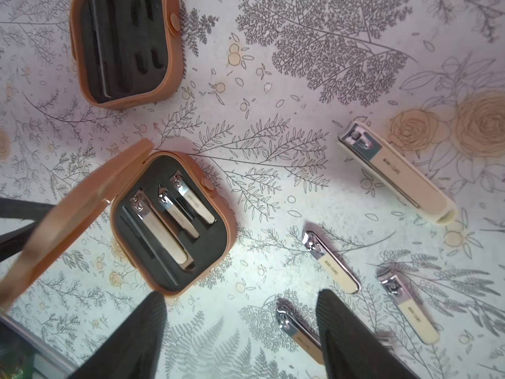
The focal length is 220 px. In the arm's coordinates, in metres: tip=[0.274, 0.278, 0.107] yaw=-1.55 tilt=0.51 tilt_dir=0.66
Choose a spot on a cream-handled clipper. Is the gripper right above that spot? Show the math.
Cream-handled clipper: at (390, 281)
Going straight down, the gripper lands at: (277, 239)
Offset right in the image: about 0.083 m
Offset up in the image: about -0.019 m
Image right, in the arm's axes = (cos(yaw), sin(yaw)) = (cos(-1.55), sin(-1.55)) = (0.021, -1.000)
Image up, in the arm's axes = (-sin(yaw), cos(yaw)) = (1.000, 0.021)
Move = offset right * image right + offset up * image up = 0.083 * (0.021, -1.000) + (-0.019) * (1.000, 0.021) = (-0.017, -0.083) m
Goal = tip + move = (0.274, 0.278) + (-0.017, -0.083) = (0.257, 0.195) m
Length of the move = sqrt((-0.017)^2 + (-0.083)^2) = 0.085 m
Lined up (within 0.02 m)? 0.085 >= 0.02, so no
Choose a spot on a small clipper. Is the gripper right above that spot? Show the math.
Small clipper: at (371, 150)
Going straight down, the gripper lands at: (277, 239)
Offset right in the image: about 0.065 m
Offset up in the image: about 0.068 m
Image right, in the arm's axes = (cos(yaw), sin(yaw)) = (cos(-1.55), sin(-1.55)) = (0.021, -1.000)
Image up, in the arm's axes = (-sin(yaw), cos(yaw)) = (1.000, 0.021)
Move = offset right * image right + offset up * image up = 0.065 * (0.021, -1.000) + 0.068 * (1.000, 0.021) = (0.069, -0.064) m
Goal = tip + move = (0.274, 0.278) + (0.069, -0.064) = (0.343, 0.214) m
Length of the move = sqrt(0.069^2 + (-0.064)^2) = 0.094 m
Lined up (within 0.02 m)? 0.094 >= 0.02, so no
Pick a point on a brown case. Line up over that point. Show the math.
Brown case: at (164, 90)
Going straight down, the gripper lands at: (277, 239)
Offset right in the image: about -0.096 m
Offset up in the image: about 0.119 m
Image right, in the arm's axes = (cos(yaw), sin(yaw)) = (cos(-1.55), sin(-1.55)) = (0.021, -1.000)
Image up, in the arm's axes = (-sin(yaw), cos(yaw)) = (1.000, 0.021)
Move = offset right * image right + offset up * image up = -0.096 * (0.021, -1.000) + 0.119 * (1.000, 0.021) = (0.117, 0.098) m
Goal = tip + move = (0.274, 0.278) + (0.117, 0.098) = (0.391, 0.376) m
Length of the move = sqrt(0.117^2 + 0.098^2) = 0.153 m
Lined up already (within 0.02 m)? 0.153 >= 0.02, so no
